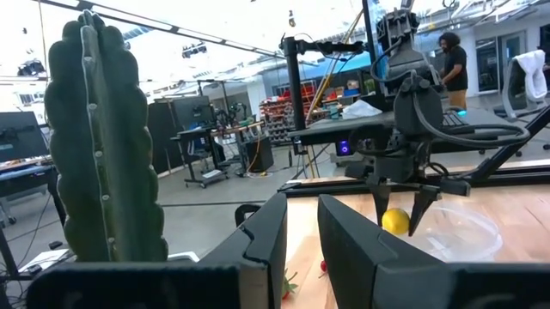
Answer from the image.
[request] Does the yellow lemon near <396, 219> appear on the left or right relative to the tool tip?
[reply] right
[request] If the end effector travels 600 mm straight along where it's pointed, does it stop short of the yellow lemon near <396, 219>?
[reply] no
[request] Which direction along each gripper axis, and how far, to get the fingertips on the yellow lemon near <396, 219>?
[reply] right: 180 mm, then down: 190 mm, then forward: 288 mm
